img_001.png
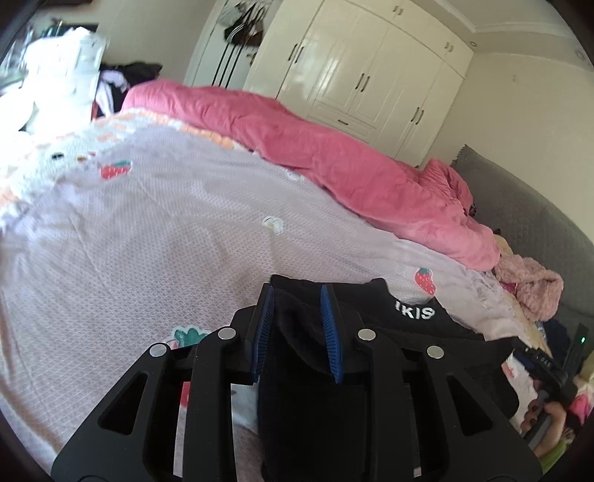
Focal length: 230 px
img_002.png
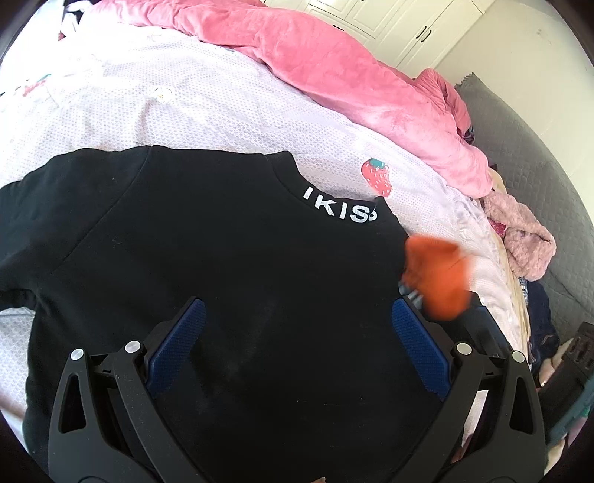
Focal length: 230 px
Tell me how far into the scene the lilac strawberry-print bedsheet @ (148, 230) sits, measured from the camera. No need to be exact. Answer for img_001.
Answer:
9 in
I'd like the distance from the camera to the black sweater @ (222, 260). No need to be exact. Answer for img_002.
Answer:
6 in
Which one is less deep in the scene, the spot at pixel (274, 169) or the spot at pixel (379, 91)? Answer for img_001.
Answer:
The spot at pixel (274, 169)
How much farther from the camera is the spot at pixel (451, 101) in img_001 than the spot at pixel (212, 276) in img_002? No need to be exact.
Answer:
75 in
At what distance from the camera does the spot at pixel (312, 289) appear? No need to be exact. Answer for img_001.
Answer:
10 in
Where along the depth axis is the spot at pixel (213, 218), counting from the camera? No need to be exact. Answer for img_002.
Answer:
6 in
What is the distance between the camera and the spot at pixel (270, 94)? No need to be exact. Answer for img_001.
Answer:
85 in
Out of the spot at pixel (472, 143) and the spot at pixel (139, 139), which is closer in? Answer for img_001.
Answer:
The spot at pixel (139, 139)
